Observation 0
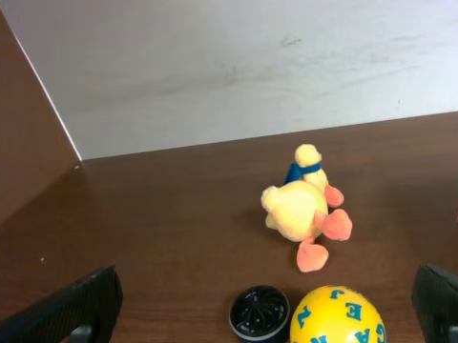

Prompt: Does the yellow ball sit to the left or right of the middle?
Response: right

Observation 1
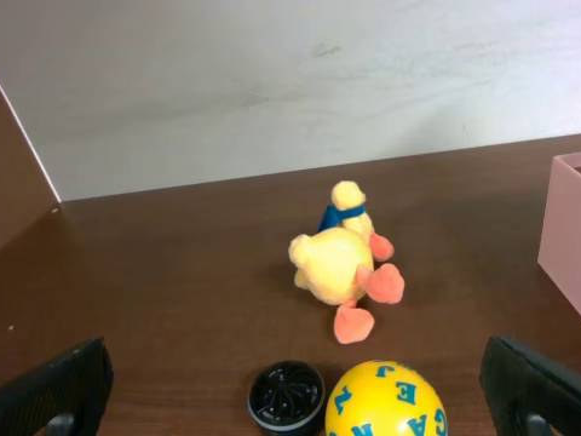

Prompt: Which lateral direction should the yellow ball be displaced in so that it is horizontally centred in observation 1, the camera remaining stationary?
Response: left

